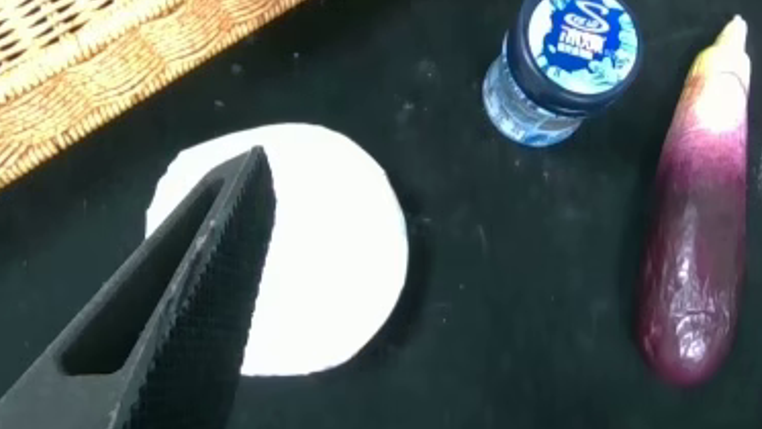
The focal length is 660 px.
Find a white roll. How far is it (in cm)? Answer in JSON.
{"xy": [323, 244], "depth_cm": 26.9}
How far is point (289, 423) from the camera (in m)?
0.28
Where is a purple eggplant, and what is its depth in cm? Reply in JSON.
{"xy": [697, 225], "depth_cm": 26.9}
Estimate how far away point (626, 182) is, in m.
0.31
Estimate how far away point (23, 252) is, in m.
0.27
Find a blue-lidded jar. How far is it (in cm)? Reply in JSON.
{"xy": [566, 58], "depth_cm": 22.8}
